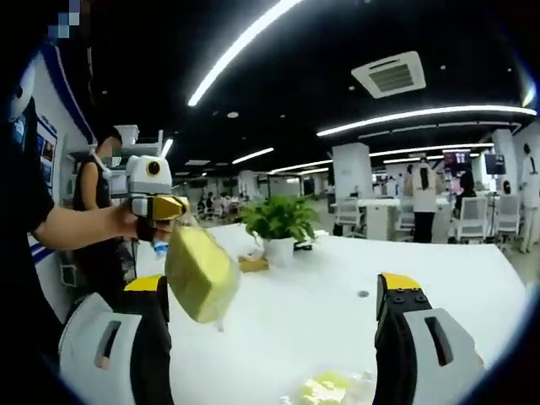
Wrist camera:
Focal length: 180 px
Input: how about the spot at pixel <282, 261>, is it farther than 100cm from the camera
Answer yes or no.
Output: no
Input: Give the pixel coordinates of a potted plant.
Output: <278, 224>
